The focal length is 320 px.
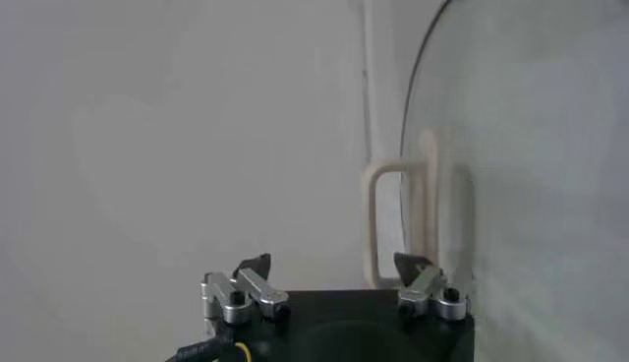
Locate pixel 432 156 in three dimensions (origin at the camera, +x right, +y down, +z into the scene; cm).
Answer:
(7.0, -1.6, 19.5)

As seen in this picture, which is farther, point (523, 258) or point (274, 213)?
point (274, 213)

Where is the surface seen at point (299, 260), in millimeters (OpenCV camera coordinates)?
(-33, 136, 581)

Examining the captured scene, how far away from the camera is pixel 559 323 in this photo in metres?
0.142

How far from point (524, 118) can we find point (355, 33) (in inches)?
17.08

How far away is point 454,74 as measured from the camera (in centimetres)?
21.5

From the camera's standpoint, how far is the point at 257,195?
1.858 feet

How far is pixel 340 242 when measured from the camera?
0.575 meters

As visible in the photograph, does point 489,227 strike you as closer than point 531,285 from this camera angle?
No

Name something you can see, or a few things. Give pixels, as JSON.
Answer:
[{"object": "handle", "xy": [398, 221]}]

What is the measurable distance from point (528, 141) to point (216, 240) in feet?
1.718

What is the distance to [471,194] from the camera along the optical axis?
204 millimetres

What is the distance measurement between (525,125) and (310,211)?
17.21 inches

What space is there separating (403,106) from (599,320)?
0.257 metres

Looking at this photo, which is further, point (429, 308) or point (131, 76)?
point (131, 76)

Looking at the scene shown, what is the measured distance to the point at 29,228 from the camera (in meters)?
0.563

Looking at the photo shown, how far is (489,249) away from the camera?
19.0 centimetres

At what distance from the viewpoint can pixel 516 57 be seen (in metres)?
0.157
